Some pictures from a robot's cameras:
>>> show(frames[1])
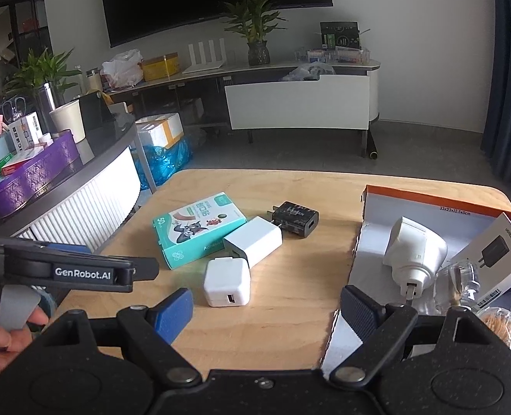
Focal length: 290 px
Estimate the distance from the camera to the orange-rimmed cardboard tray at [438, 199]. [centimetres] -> 26.8
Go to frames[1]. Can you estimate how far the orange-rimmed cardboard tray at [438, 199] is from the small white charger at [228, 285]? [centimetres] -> 23.7
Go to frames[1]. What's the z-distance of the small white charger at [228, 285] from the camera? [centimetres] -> 24.0
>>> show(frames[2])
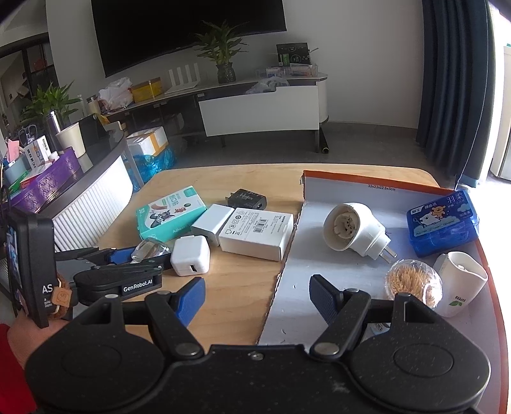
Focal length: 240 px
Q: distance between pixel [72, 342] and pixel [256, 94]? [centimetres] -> 116.6
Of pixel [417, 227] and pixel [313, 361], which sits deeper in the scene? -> pixel [417, 227]
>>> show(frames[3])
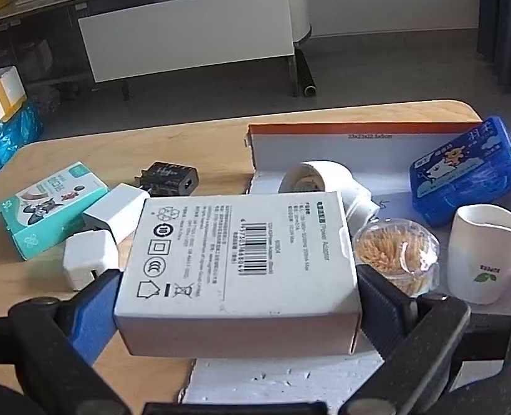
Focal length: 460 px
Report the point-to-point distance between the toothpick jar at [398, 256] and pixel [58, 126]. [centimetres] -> 151.5
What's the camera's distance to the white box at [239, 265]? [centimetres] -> 12.1
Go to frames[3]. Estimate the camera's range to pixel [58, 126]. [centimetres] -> 151.0
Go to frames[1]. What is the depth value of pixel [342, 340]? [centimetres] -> 20.6
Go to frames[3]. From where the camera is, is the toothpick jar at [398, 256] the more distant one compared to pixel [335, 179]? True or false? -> false
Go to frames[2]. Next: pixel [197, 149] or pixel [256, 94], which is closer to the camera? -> pixel [256, 94]
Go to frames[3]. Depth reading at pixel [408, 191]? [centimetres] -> 37.9
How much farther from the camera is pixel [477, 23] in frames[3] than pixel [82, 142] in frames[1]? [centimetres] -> 95.1
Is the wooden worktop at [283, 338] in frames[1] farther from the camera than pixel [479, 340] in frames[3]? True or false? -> true
